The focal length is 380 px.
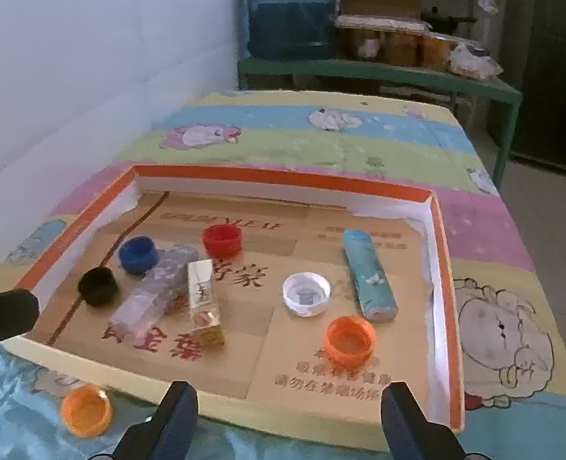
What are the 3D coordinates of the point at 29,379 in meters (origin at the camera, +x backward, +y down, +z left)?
(-0.196, 0.091, 0.170)

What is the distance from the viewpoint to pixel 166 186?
0.378 meters

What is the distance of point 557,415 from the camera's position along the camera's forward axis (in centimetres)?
16.7

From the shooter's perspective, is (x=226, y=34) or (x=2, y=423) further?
(x=226, y=34)

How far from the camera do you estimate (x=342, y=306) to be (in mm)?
245

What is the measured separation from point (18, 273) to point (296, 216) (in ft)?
0.865

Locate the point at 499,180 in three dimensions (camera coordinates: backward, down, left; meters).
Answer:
(-1.049, -0.177, -0.674)

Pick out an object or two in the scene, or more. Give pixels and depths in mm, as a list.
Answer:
- shallow orange-rimmed cardboard tray [446, 313]: 214 mm
- teal tube [368, 270]: 256 mm
- orange cap [348, 340]: 220 mm
- gold box [205, 305]: 225 mm

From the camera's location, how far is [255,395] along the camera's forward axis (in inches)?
7.63

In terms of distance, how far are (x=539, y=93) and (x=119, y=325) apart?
212.5cm

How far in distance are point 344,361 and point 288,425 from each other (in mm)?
56

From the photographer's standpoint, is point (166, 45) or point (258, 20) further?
point (258, 20)

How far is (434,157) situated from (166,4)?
526mm

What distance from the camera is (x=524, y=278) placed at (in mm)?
272

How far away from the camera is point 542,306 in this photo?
0.245 meters

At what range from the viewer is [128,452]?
72mm

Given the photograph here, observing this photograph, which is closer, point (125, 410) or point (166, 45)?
point (125, 410)

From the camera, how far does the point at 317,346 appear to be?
0.723ft
